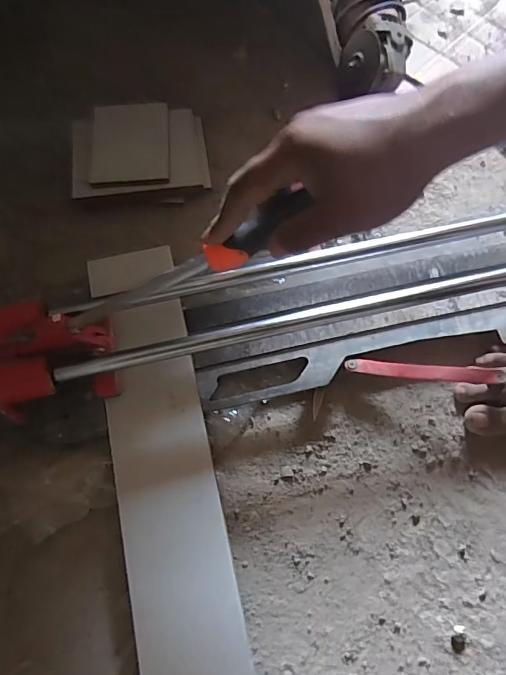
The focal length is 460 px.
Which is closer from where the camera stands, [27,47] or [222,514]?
[222,514]

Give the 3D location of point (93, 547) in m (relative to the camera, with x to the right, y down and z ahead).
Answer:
(-0.142, 0.188, 0.401)

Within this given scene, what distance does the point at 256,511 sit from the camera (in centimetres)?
41.7

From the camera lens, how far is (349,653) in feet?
1.241

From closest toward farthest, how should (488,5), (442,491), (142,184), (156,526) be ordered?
1. (156,526)
2. (442,491)
3. (142,184)
4. (488,5)

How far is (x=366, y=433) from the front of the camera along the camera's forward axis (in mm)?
445

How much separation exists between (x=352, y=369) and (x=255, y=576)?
0.689 feet

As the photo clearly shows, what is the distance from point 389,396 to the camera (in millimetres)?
458

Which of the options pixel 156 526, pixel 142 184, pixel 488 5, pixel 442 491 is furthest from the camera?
pixel 488 5

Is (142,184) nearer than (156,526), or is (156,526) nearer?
(156,526)

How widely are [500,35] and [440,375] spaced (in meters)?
0.506

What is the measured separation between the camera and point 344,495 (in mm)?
423

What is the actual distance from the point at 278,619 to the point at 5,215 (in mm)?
496

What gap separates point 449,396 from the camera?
457mm

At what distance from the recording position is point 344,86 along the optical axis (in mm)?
568

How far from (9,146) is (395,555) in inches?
24.11

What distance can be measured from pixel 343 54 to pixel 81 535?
605 mm

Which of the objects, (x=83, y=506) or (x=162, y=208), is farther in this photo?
(x=162, y=208)

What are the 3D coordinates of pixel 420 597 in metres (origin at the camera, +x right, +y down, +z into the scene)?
(0.146, 0.228, 0.394)

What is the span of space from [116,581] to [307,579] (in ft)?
0.552

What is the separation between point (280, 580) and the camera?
398 millimetres

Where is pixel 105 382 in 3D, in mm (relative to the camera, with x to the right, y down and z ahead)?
(-133, 42, 412)

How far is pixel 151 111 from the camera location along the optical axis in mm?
526
